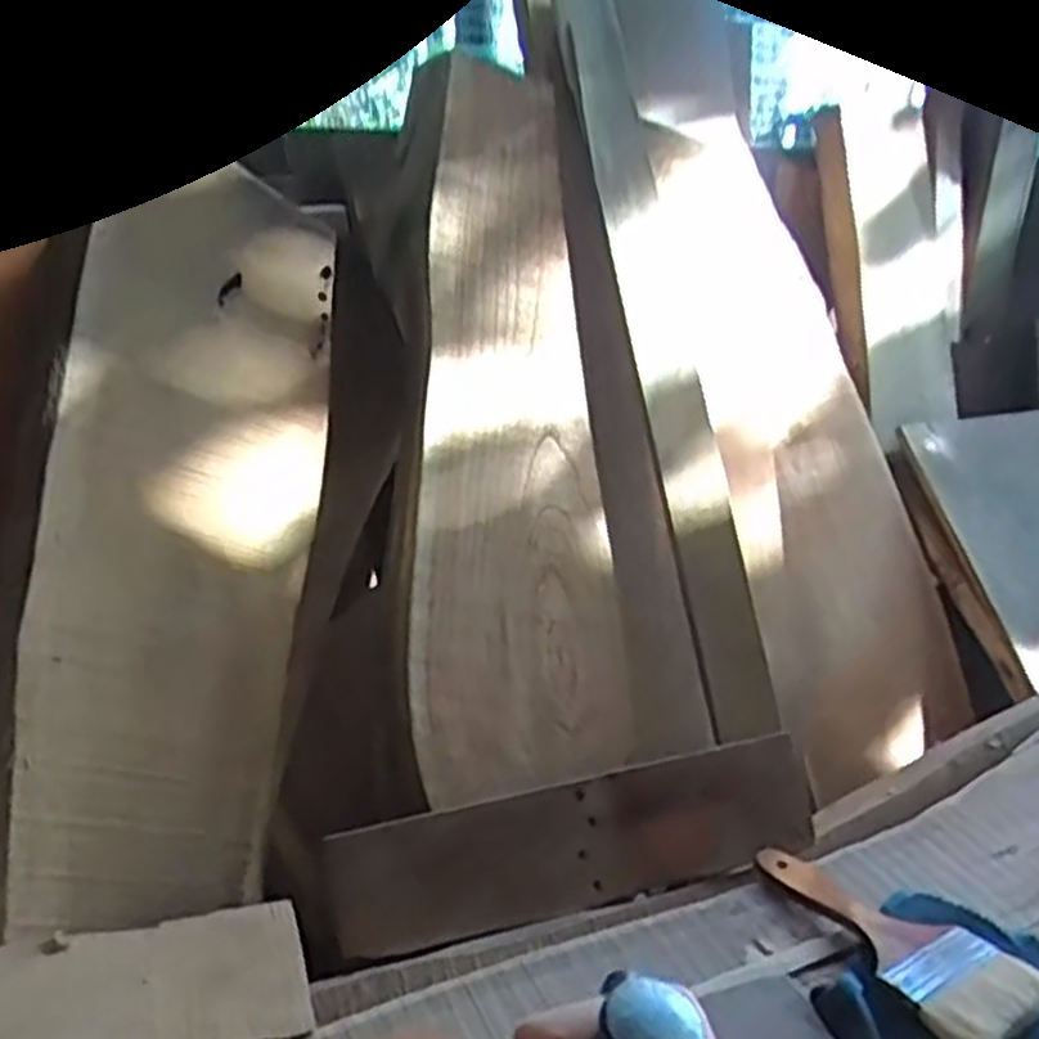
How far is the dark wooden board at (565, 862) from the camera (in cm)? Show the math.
Endpoints: (330, 909), (810, 791)
True size ≈ 34.3 cm
Size in the image = √((810 - 330)² + (909 - 791)²) = 494 px
Focal length ≈ 980 px
Depth = focal length × true size / size in the image = 980 × 34.3 / 494 = 68.0 cm
